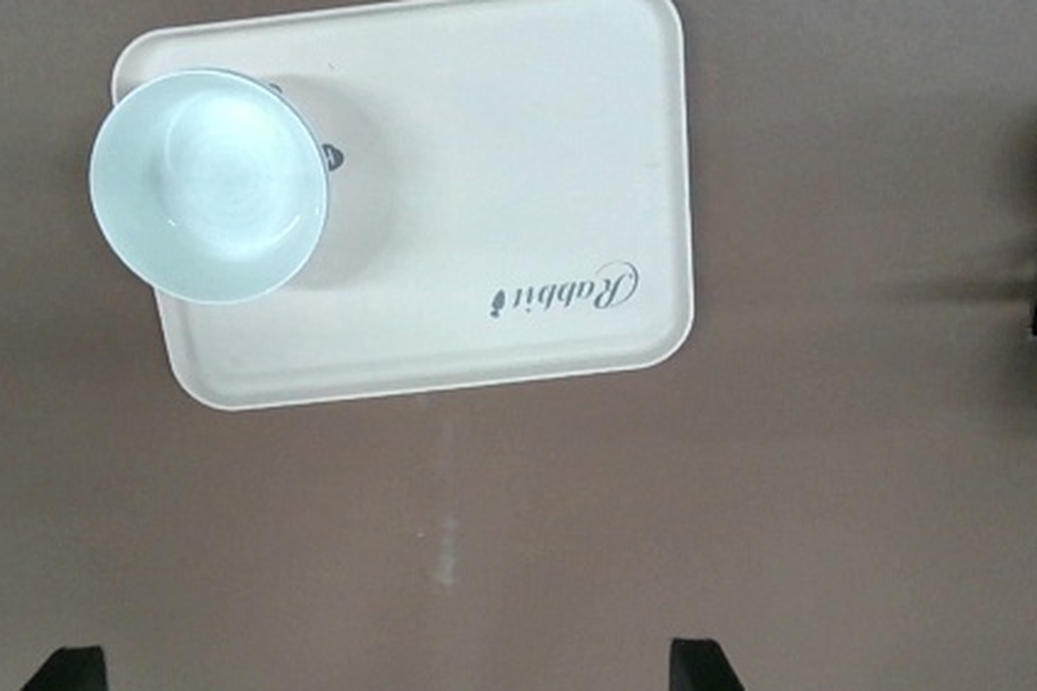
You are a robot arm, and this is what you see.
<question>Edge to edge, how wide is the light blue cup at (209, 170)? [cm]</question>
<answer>about 11.8 cm</answer>
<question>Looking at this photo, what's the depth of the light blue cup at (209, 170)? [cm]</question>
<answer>about 51.6 cm</answer>
